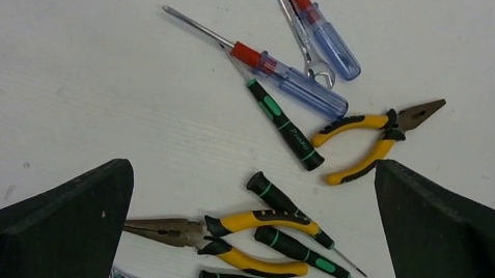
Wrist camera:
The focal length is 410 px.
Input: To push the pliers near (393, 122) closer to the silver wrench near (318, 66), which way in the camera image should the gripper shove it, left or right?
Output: left
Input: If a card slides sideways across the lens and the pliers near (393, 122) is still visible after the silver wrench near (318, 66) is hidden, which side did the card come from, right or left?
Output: left
